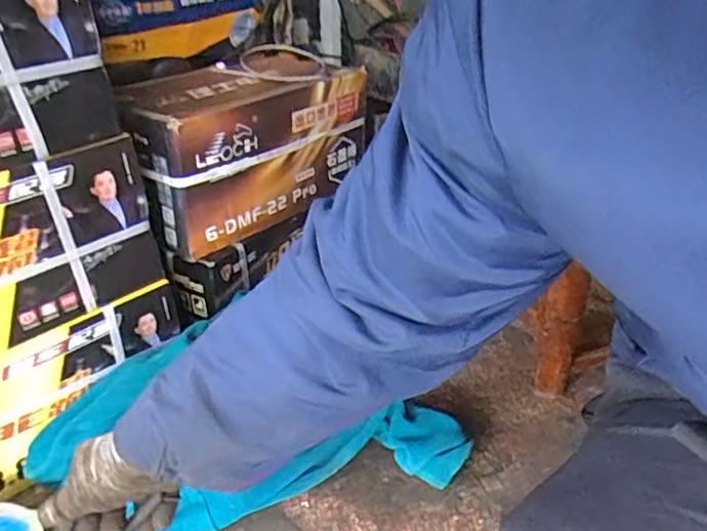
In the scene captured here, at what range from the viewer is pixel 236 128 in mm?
823

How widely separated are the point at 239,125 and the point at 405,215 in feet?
2.003

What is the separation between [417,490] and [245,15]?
831 millimetres

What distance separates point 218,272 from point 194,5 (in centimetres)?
44.1

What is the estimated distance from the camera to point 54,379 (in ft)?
2.473

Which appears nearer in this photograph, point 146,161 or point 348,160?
point 146,161

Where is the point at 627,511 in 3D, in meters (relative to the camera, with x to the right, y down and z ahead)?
(0.133, 0.119, 0.288)

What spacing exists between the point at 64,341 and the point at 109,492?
34.9 centimetres

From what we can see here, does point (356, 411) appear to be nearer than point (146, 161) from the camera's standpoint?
Yes

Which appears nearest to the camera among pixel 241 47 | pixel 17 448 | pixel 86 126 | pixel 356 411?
pixel 356 411

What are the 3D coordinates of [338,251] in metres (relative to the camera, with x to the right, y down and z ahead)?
(-0.008, -0.007, 0.322)

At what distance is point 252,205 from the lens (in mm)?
903

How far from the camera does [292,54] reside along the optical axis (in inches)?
45.33

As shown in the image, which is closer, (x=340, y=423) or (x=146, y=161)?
(x=340, y=423)

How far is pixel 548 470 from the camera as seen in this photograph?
0.810 m

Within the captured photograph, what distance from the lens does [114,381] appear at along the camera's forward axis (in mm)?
750

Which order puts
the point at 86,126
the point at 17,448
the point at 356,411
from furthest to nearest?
the point at 17,448 → the point at 86,126 → the point at 356,411

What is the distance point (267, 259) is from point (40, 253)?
1.172 ft

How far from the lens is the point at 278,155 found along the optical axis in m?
0.912

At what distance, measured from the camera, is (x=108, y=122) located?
0.683 m

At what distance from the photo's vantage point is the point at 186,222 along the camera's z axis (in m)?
0.825

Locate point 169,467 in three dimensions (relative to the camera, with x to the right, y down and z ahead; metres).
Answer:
(-0.135, 0.149, 0.438)

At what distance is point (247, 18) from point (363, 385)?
0.872m
